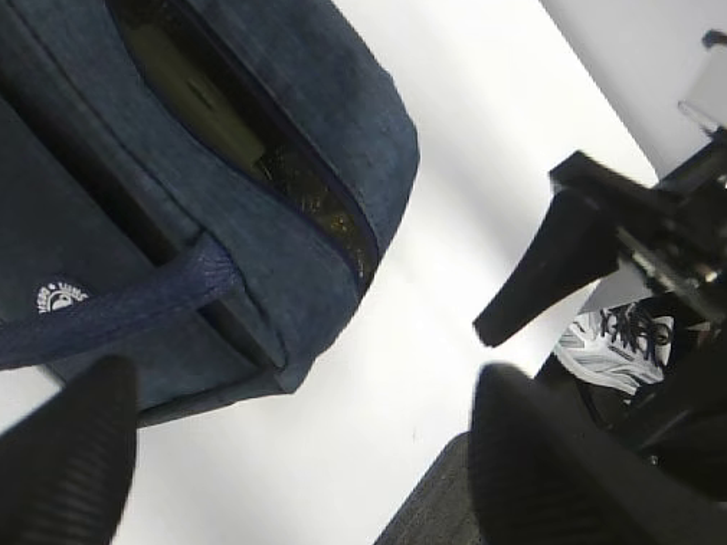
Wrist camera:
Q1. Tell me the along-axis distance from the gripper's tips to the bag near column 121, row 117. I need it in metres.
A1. That'd be 0.112 metres.

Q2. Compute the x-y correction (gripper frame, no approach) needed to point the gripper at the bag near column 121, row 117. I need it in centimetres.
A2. Shift 5.6 centimetres to the left and 3.0 centimetres up.

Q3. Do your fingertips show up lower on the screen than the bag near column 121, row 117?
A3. Yes.

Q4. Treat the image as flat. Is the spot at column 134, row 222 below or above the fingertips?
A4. The spot at column 134, row 222 appears above the fingertips in the image.

